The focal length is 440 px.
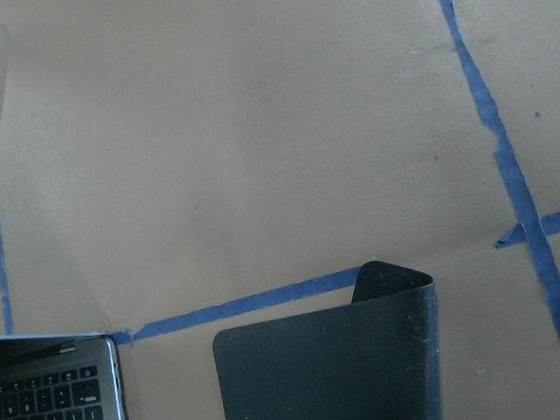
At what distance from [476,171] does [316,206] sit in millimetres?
94

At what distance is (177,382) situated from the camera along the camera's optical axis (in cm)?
30.0

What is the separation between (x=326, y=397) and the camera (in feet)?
0.831

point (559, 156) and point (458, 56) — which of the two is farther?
point (458, 56)

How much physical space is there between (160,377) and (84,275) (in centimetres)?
10.2

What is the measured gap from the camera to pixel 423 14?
0.260 meters

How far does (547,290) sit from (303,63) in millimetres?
195

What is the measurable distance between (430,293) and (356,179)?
0.079 metres

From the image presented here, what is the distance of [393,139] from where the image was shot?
0.260 meters

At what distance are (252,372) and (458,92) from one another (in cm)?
20.8

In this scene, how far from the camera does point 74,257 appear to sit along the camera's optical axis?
1.147 feet

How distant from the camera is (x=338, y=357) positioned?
252 millimetres

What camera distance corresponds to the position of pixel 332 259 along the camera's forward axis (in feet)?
0.874

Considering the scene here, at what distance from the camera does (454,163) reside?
0.245 m

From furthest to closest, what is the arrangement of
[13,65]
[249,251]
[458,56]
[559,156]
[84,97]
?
[13,65], [84,97], [249,251], [458,56], [559,156]

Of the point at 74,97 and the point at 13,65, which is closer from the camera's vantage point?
the point at 74,97

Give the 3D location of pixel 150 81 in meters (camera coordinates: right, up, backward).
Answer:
(-0.099, 0.099, -0.338)

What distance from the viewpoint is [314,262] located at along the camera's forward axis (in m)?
0.271

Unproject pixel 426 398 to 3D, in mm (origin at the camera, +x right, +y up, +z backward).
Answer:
(76, -98, -226)

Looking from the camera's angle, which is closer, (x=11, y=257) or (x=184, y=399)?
(x=184, y=399)

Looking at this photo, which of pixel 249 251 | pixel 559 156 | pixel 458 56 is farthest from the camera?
pixel 249 251

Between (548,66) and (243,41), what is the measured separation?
190mm

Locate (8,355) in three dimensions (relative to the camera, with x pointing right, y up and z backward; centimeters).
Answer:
(-20.4, -10.9, -33.2)
